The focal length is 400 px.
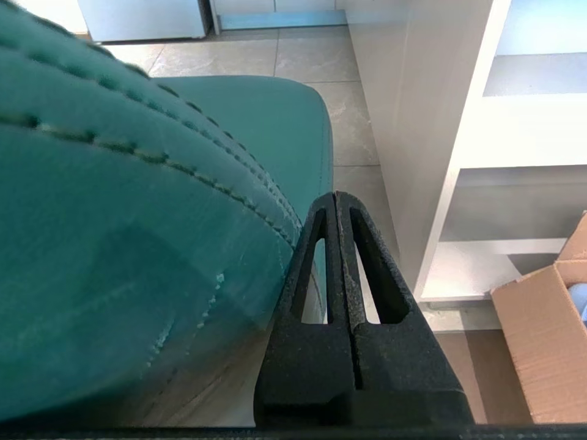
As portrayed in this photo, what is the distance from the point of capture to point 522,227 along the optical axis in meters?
0.896

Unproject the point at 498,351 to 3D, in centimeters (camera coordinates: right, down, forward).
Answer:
(42.7, 27.3, 79.9)

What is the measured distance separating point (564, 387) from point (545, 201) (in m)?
0.514

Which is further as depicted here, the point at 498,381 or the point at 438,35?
the point at 498,381

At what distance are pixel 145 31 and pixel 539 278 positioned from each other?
2115 mm

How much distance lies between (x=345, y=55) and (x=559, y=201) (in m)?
1.191

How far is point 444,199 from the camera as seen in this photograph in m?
0.595

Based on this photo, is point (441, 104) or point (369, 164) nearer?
point (441, 104)

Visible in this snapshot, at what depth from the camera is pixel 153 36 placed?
2.066m

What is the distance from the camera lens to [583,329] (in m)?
0.598

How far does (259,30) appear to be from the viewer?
204.4 cm

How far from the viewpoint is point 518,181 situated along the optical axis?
0.984 metres

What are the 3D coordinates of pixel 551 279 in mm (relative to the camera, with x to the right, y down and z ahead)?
(458, 106, 680)

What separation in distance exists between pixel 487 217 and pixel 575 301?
282mm

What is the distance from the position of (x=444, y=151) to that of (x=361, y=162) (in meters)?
0.717

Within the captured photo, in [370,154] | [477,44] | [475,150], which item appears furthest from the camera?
[370,154]

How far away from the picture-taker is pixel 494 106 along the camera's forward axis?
62.1cm

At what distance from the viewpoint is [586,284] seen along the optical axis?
705 mm

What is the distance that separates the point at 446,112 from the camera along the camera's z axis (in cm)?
53.7

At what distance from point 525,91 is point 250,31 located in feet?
5.635

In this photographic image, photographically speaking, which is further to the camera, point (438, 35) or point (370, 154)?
point (370, 154)

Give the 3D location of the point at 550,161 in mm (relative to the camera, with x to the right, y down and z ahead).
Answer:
(358, -82, 533)

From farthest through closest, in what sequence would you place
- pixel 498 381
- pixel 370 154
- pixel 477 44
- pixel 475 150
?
pixel 370 154 > pixel 498 381 > pixel 475 150 > pixel 477 44
